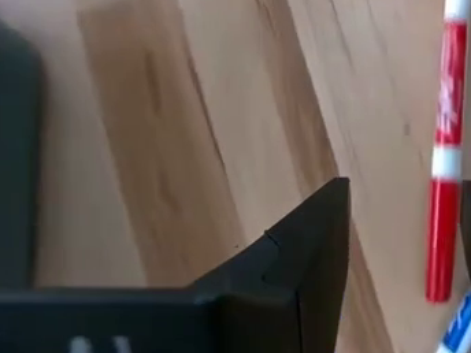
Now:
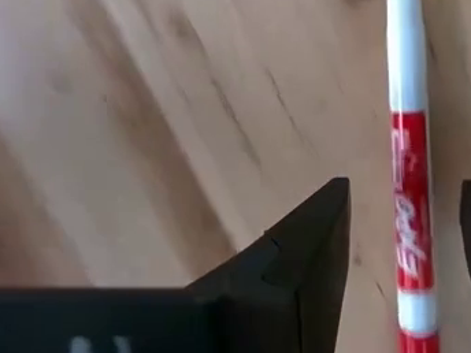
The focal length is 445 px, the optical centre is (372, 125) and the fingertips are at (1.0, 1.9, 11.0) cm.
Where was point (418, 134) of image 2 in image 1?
[461, 34]
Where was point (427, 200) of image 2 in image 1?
[463, 79]
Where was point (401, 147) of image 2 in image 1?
[449, 41]
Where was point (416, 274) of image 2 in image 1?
[449, 132]
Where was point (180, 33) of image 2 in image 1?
out of view
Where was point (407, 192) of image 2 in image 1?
[450, 73]
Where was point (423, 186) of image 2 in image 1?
[461, 69]
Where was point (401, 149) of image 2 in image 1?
[449, 43]
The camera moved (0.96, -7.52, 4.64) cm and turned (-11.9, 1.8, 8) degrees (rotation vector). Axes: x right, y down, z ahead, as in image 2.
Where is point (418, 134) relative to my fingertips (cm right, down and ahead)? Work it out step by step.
In image 1: (461, 34)
Lens distortion: small
Without the rotation = (461, 34) rotated by (11.9, -1.8, -8) degrees = (431, -79)
Disparity in y = -79 - 134 = -213 px
Pixels from centre = -79 - 125 = -204 px
Depth = (focal length * move down - pixels from centre * move ahead) / disparity = (445 * (-7.52) - (-204) * 4.64) / (-213) = (-3346.4 - (-946.56)) / (-213) = -2399.84 / (-213) = 11.3 cm
Right of the camera = (x - centre x) * depth / focal length = (418 - 372) * 11.3 / 445 = 1.2 cm
Down from the camera = (y - centre y) * depth / focal length = (134 - 125) * 11.3 / 445 = 0.2 cm
From the fingertips = (right, down, depth) - fingertips = (1.2, 0.2, 11.3) - (1.0, 1.9, 11.0) = (0.2, -1.7, 0.3) cm
Between the fingers? maybe
